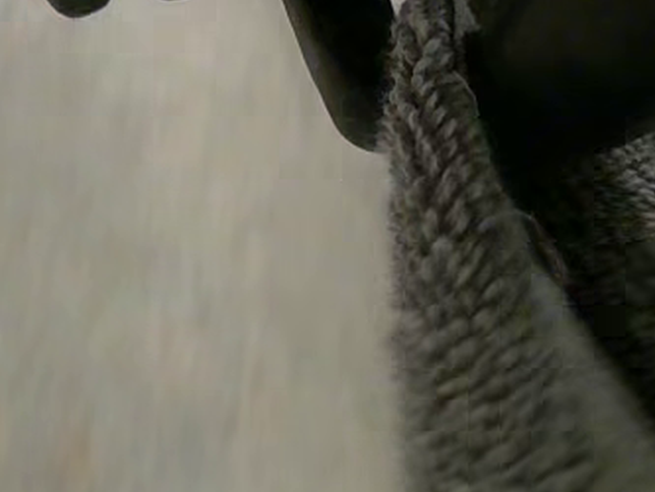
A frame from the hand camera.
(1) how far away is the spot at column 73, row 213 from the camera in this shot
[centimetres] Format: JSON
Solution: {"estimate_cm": 63.2}
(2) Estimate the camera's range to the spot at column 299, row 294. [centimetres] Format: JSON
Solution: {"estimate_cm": 62.6}
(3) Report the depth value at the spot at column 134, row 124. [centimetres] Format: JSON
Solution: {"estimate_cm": 65.6}
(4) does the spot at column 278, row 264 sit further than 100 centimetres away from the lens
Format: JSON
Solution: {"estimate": false}
